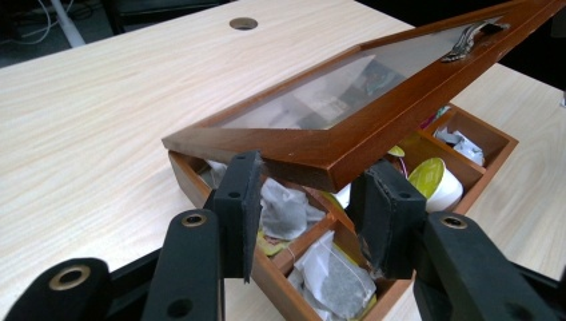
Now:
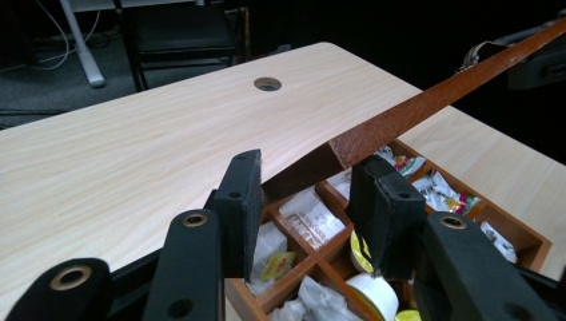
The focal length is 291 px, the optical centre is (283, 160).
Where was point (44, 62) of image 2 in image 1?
[28, 36]
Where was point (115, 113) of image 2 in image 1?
[86, 56]
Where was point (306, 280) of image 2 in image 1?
[268, 180]
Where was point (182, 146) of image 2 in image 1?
[154, 83]
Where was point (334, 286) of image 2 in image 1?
[295, 184]
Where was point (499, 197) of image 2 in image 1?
[477, 115]
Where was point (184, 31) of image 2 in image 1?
out of view
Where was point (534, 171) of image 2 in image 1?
[516, 91]
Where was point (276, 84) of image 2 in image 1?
[253, 24]
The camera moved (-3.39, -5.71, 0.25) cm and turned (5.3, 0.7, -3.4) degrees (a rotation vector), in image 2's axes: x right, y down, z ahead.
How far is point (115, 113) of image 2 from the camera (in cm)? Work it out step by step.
Same point in image 1: (86, 56)
Lens distortion: small
Without the rotation = (86, 56) rotated by (-5.3, -0.7, 3.4) degrees = (92, 74)
Disparity in y = 74 - 113 = -39 px
Pixels from centre = 74 - 160 = -86 px
Depth = (focal length * move down - pixels from centre * move ahead) / disparity = (291 * (-5.71) - (-86) * 0.25) / (-39) = (-1661.61 - (-21.5)) / (-39) = -1640.11 / (-39) = 42.1 cm
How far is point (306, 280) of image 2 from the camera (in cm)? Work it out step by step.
Same point in image 1: (268, 180)
Lens distortion: small
Without the rotation = (268, 180) rotated by (-5.3, -0.7, 3.4) degrees = (262, 206)
Disparity in y = 206 - 280 = -74 px
Pixels from centre = 206 - 160 = 46 px
Depth = (focal length * move down - pixels from centre * move ahead) / disparity = (291 * (-5.71) - 46 * 0.25) / (-74) = (-1661.61 - 11.5) / (-74) = -1673.11 / (-74) = 22.6 cm
